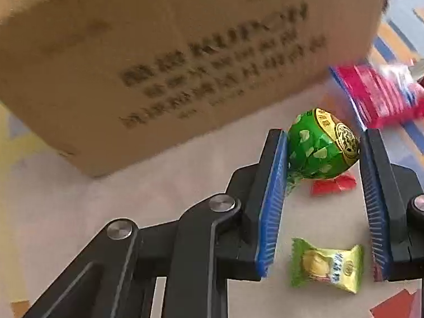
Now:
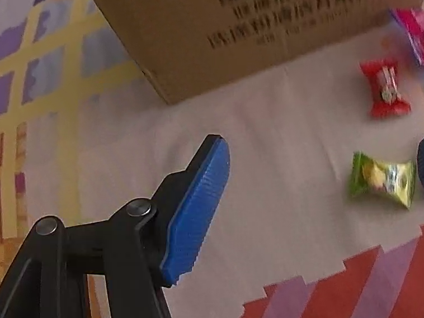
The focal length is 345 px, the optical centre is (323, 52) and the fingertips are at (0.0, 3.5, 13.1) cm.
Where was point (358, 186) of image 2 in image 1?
[300, 279]
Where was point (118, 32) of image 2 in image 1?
[21, 118]
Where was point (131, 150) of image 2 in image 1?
[64, 225]
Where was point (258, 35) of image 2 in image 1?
[178, 110]
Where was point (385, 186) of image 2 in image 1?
[328, 277]
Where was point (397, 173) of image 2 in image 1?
[342, 261]
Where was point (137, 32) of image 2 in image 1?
[41, 118]
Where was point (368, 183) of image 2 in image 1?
[310, 275]
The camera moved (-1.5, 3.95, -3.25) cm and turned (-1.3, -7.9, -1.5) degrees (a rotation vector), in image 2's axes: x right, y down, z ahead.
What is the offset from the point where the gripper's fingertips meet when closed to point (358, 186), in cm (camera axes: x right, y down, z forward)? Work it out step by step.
In image 1: (300, 279)
Lens distortion: too large to triangulate
Estimated depth ~ 19.9 cm
Right of the camera ~ 2.2 cm
Down from the camera ~ 8.2 cm
Offset = (right, down, depth) - fingertips = (2.2, 8.2, 19.9) - (0.0, 3.5, 13.1) = (2.2, 4.7, 6.8) cm
Between the fingers? no
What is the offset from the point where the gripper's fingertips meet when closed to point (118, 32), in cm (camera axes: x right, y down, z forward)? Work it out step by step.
In image 1: (21, 118)
Lens distortion: too large to triangulate
Estimated depth ~ 17.4 cm
Right of the camera ~ -11.8 cm
Down from the camera ~ -1.1 cm
Offset = (right, down, depth) - fingertips = (-11.8, -1.1, 17.4) - (0.0, 3.5, 13.1) = (-11.8, -4.6, 4.3) cm
Between the fingers? no
